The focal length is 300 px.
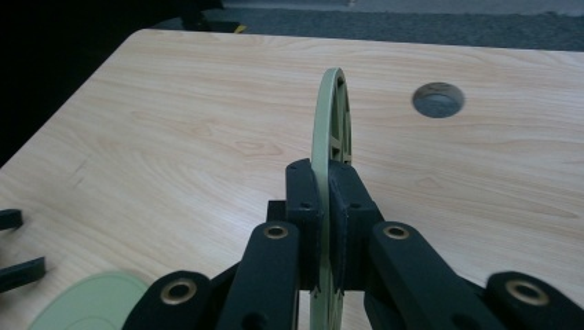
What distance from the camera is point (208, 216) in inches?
11.87

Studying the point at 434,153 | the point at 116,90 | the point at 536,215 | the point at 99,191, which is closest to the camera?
the point at 536,215

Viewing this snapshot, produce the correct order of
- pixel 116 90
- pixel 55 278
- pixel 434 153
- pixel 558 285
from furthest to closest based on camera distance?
pixel 116 90 > pixel 55 278 > pixel 434 153 > pixel 558 285

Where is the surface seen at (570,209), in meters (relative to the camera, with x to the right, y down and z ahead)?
(0.209, 0.034, 0.222)

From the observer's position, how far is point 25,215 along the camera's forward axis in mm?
373

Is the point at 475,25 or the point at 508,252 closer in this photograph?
the point at 508,252

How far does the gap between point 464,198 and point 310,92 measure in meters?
0.20

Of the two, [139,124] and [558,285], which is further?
[139,124]

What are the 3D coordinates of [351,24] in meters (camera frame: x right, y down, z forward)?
(0.267, -0.622, 1.318)

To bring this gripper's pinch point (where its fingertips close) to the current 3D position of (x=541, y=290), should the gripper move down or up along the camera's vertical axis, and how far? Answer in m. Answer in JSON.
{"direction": "down", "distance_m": 0.016}

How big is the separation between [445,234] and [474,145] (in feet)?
0.30

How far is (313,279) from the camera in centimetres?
7.9

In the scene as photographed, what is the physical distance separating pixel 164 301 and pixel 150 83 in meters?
0.47

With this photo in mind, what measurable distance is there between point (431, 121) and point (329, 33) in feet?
3.81

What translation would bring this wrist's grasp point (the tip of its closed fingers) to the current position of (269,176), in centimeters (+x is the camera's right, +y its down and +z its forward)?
(-3.2, 0.6, 19.6)

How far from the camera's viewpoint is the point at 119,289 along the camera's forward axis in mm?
272

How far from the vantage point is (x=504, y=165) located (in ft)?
0.83

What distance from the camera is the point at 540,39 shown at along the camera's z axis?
101.0cm

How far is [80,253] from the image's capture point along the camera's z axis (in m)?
0.32

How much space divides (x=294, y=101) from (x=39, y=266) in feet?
1.07

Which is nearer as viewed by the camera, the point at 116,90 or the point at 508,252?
the point at 508,252

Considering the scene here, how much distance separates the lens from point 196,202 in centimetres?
31.5

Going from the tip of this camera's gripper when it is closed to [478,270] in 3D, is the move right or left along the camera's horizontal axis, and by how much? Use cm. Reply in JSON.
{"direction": "right", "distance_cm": 12.6}

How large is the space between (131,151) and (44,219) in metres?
0.13

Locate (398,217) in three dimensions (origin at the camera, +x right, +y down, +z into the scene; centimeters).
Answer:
(9.0, 4.5, 25.2)

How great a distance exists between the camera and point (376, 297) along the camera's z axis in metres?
0.07

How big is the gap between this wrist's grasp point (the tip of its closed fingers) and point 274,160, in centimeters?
20.8
